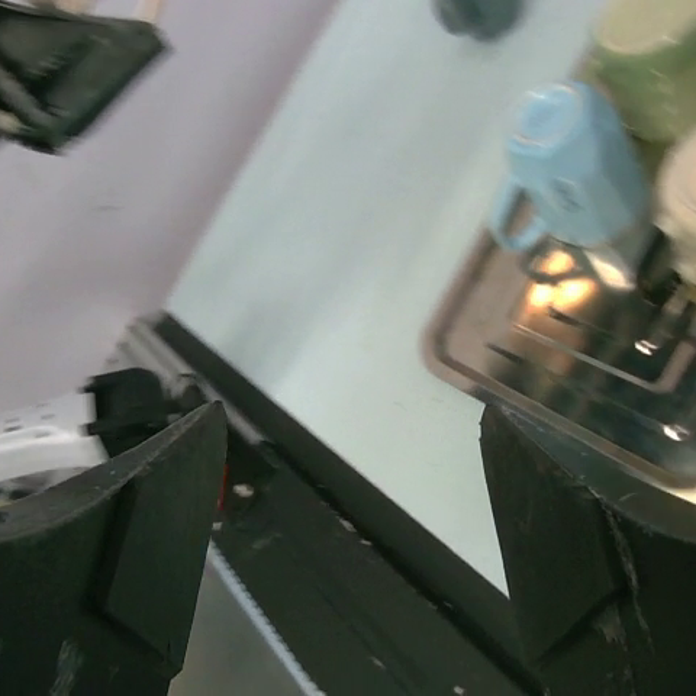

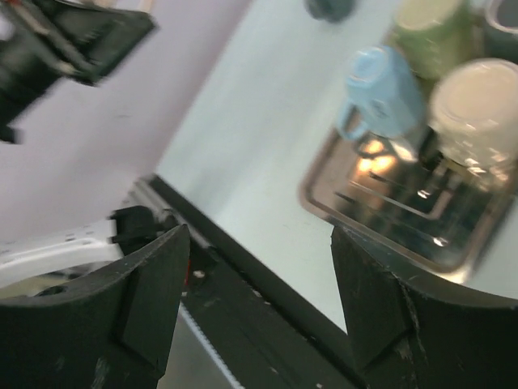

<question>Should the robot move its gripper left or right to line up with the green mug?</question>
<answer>right</answer>
